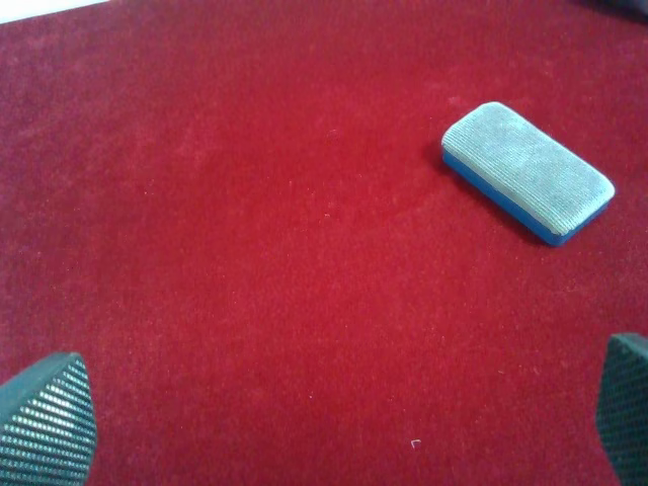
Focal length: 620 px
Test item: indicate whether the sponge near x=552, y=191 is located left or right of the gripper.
Right.
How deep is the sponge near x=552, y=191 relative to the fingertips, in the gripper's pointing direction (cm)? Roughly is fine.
28 cm.
